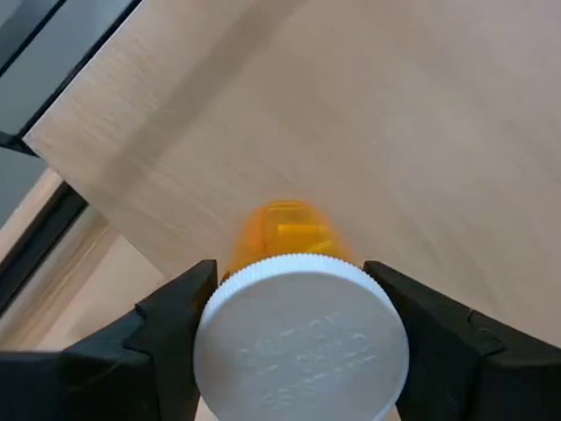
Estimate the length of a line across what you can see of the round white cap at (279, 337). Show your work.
Actual size ~ 4.2 cm
Opposite edges: (195, 337), (406, 337)
Size in pixels = 406 - 195 = 211 px
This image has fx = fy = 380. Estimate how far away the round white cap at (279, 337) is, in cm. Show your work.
Depth = focal length * actual size / size in pixels = 380 * 4.2 / 211 = 7.6 cm
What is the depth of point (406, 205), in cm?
14.9
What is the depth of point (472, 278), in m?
0.15
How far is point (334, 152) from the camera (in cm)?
14.9
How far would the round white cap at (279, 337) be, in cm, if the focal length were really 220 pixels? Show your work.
Depth = focal length * actual size / size in pixels = 220 * 4.2 / 211 = 4.4 cm
